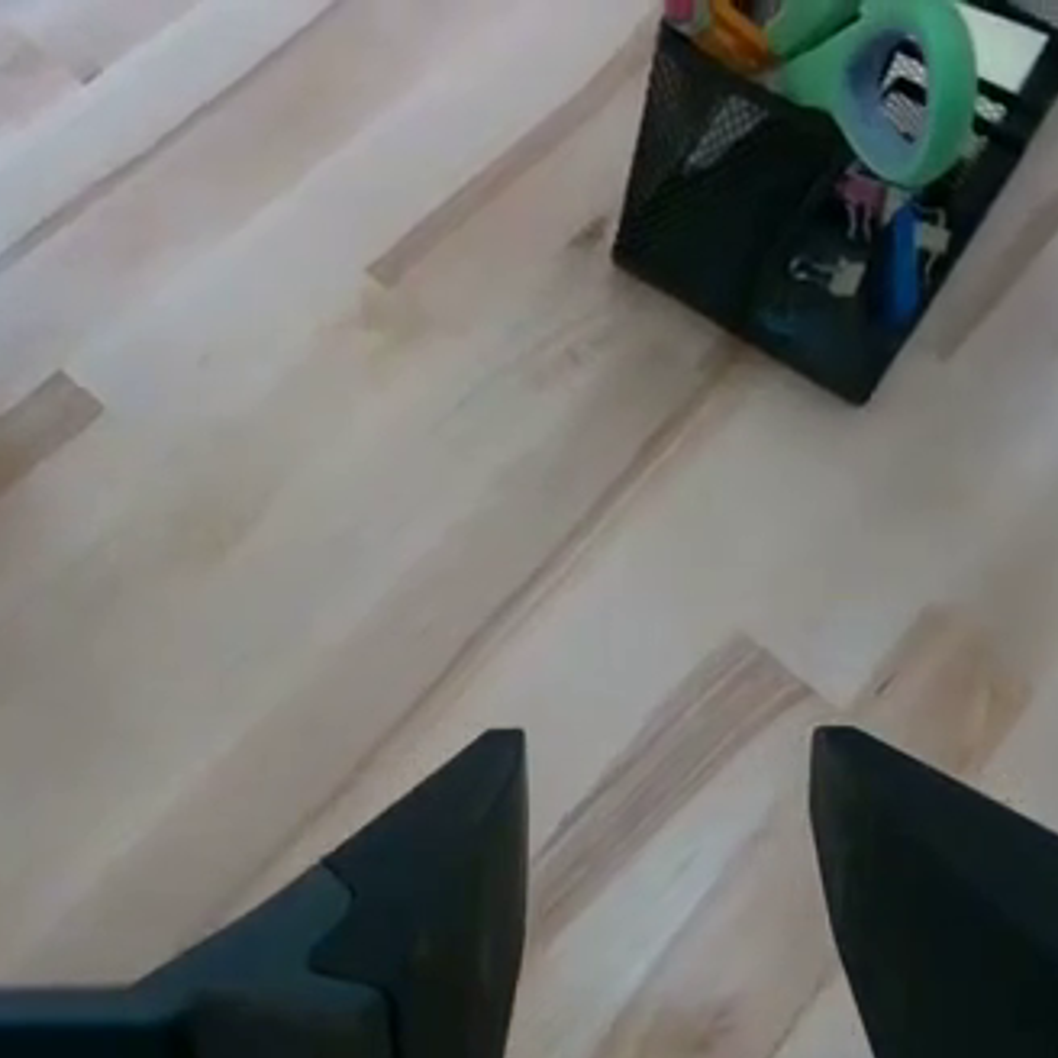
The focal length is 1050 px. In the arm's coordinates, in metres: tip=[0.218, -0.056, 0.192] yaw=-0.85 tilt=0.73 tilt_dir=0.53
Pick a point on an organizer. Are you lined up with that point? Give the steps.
Organizer: at (743, 159)
Going straight down, the gripper lands at: (495, 907)
Gap right in the image ≈ 0.064 m
Gap up in the image ≈ 0.219 m
Image right, in the arm's axes = (cos(yaw), sin(yaw)) = (cos(-0.85), sin(-0.85)) = (0.660, -0.751)
Image up, in the arm's axes = (-sin(yaw), cos(yaw)) = (0.751, 0.660)
Move = gap right × image right + gap up × image up = 0.064 × (0.660, -0.751) + 0.219 × (0.751, 0.660) = (0.207, 0.096) m
New position = tip + move = (0.218, -0.056) + (0.207, 0.096) = (0.425, 0.040) m
Length of the move = √(0.207² + 0.096²) = 0.228 m
Lined up (within 0.02 m)? 0.228 ≥ 0.02, so no
